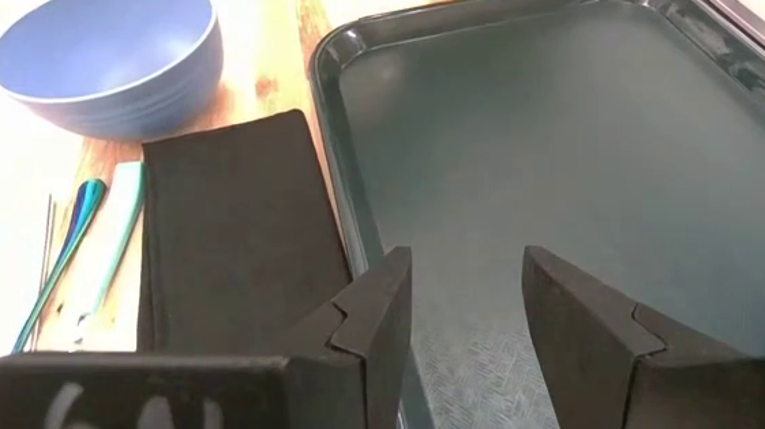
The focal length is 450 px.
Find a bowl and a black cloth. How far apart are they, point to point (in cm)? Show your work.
Bowl: pixel (107, 60), depth: about 36.6 cm
Black cloth: pixel (243, 256), depth: about 28.0 cm
Gap in the image plane: about 21.2 cm
Depth gap = 36.6 - 28.0 = 8.6 cm
Total distance = sqrt(gap in the image plane^2 + depth gap^2) = sqrt(21.2^2 + 8.6^2) = 22.9 cm
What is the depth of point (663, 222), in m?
0.30
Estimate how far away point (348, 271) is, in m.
0.28
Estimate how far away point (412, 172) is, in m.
0.32
